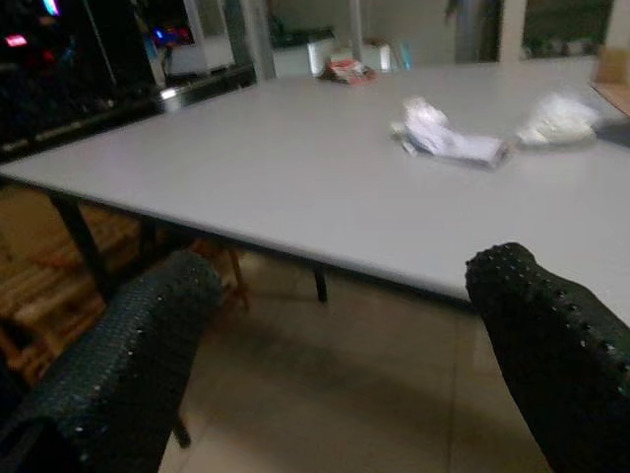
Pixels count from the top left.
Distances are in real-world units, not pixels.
The estimated distance from pixel 624,81 to pixel 364,440 is 72.0 cm.
Out of pixel 151,450 and pixel 41,137, closest to the camera is pixel 151,450.
Between pixel 364,440 and pixel 624,81, the more distant from the lens is pixel 364,440.
Taking depth into account, pixel 151,450 and pixel 351,431 are 83.0 cm apart.
Straight-line distance, pixel 573,109 to pixel 346,421: 71.8 cm.
